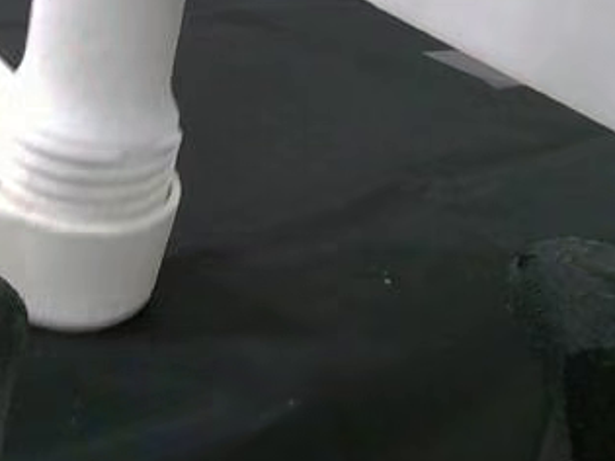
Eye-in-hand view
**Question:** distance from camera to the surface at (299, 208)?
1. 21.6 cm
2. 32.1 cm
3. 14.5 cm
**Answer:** 2

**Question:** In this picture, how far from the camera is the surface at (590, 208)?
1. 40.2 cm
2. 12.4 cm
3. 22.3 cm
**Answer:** 1

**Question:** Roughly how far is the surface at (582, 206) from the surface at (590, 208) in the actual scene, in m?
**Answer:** 0.004 m

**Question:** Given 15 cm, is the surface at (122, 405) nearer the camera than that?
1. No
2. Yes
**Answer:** 1

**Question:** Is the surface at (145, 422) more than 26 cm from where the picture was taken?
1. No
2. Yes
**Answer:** 1

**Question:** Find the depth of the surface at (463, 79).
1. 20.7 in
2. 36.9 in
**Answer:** 1

